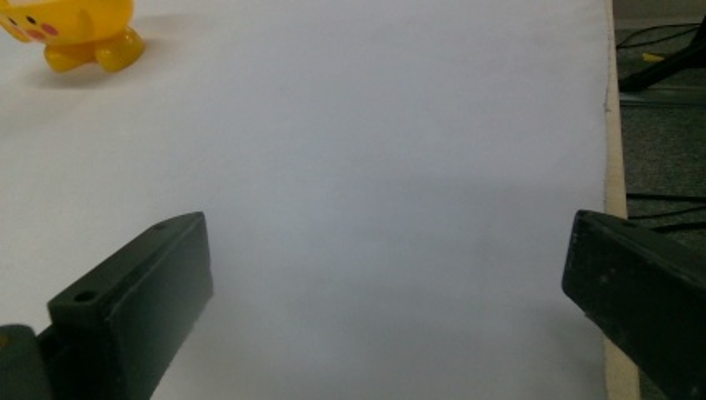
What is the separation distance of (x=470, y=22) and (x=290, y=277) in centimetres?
20.0

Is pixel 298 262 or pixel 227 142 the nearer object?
pixel 298 262

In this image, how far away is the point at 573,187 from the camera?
140 mm

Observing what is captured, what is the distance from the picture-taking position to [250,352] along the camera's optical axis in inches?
4.79

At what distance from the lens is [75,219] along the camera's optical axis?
0.18m

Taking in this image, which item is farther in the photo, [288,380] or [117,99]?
[117,99]

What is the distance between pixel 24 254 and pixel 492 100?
238 millimetres

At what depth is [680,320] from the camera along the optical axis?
0.06 metres

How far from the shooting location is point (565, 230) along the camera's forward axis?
0.13 metres

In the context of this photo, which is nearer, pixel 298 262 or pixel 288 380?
pixel 288 380

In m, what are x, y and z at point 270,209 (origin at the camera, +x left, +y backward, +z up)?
(0.036, -0.161, -0.004)

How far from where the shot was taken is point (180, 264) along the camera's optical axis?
0.255ft

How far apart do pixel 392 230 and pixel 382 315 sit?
3.4cm

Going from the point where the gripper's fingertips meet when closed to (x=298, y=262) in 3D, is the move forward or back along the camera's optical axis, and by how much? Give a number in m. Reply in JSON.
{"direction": "forward", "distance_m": 0.028}

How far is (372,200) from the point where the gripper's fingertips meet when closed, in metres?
0.04

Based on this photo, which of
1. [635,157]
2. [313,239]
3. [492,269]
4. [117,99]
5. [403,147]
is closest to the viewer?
[492,269]

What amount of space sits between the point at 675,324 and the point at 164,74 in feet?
1.00

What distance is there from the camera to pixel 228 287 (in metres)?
0.14

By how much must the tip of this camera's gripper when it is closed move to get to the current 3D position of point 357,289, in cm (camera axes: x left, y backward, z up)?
(0.7, -1.7, -2.5)

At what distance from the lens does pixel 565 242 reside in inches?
4.99

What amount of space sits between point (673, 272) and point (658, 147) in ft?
4.52

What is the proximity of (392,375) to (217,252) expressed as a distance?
8.6cm

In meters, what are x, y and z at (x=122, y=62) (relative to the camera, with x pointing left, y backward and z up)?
(0.185, -0.288, 0.110)

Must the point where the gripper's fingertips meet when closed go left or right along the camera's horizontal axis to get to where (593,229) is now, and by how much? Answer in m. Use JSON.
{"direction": "right", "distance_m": 0.044}

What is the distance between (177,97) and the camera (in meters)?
0.24

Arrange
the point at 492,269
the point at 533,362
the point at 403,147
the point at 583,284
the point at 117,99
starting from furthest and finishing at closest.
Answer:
the point at 117,99 → the point at 403,147 → the point at 492,269 → the point at 533,362 → the point at 583,284

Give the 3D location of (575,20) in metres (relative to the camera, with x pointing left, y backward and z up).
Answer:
(-0.132, -0.213, 0.106)
